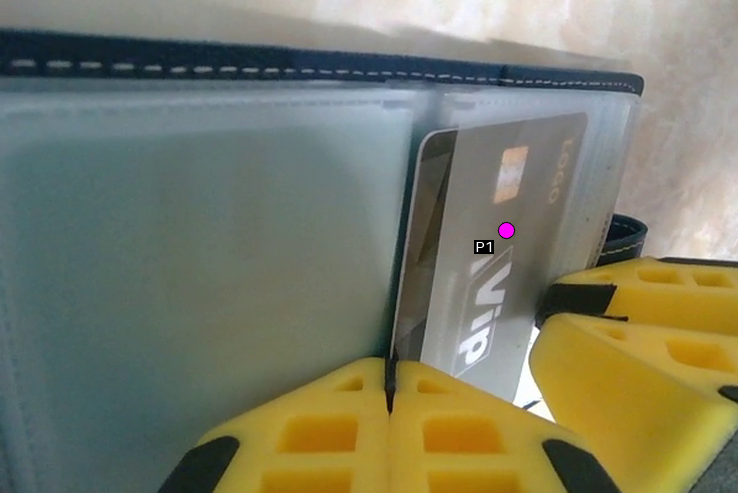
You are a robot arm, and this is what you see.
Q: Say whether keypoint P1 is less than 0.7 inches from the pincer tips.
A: no
